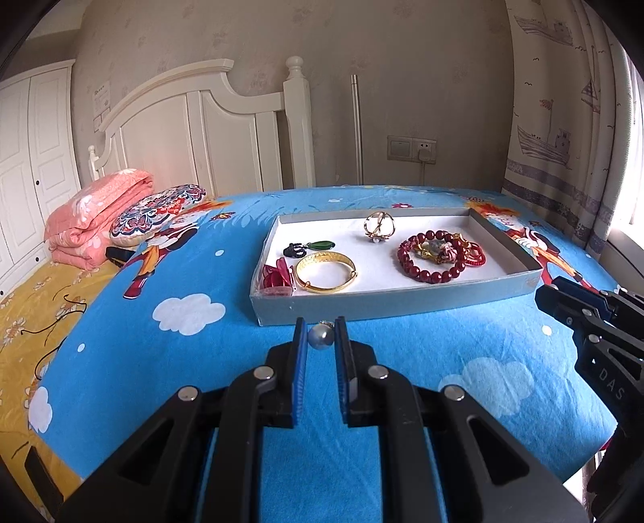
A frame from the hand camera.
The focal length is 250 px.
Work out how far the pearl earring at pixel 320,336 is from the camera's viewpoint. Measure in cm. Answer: Its depth is about 11.3 centimetres.
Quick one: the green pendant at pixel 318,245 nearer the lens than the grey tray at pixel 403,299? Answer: No.
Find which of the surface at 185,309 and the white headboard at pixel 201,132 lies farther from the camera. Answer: It would be the white headboard at pixel 201,132.
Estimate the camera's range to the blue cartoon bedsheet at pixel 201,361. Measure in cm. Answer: Its depth is about 17.2 centimetres.
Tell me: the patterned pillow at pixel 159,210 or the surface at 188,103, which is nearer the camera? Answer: The patterned pillow at pixel 159,210 is the nearer one.
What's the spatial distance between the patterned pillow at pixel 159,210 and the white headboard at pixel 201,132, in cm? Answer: Straight line: 44.7 centimetres.
